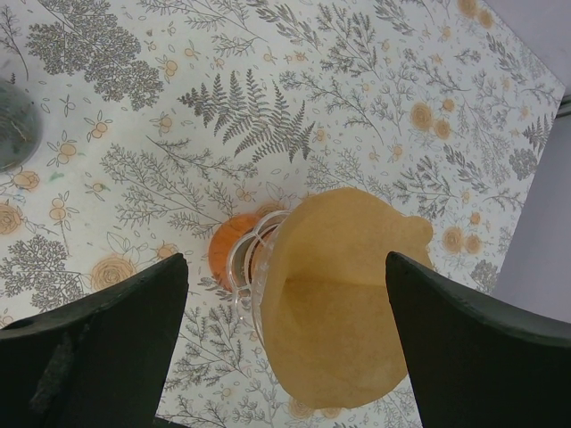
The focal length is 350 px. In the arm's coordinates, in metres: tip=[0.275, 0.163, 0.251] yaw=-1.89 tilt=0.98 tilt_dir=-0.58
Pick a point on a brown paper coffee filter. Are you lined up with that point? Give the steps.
Brown paper coffee filter: at (332, 341)
Going straight down, the gripper lands at: (273, 261)
Offset right in the picture ≈ 0.048 m
Offset up in the picture ≈ -0.050 m
Picture right, in the arm's axes = (cos(yaw), sin(yaw)) = (cos(-1.89), sin(-1.89)) = (-0.314, -0.949)
Picture up, in the arm's axes = (-sin(yaw), cos(yaw)) = (0.949, -0.314)
Move = offset right · picture right + offset up · picture up = 0.048 · (-0.314, -0.949) + (-0.050) · (0.949, -0.314) = (-0.063, -0.030) m
Goal = tip + move = (0.275, 0.163) + (-0.063, -0.030) = (0.212, 0.133) m
Distance to move = √((-0.063)² + (-0.030)²) = 0.070 m
Lined up (within 0.02 m)? 0.070 ≥ 0.02, so no
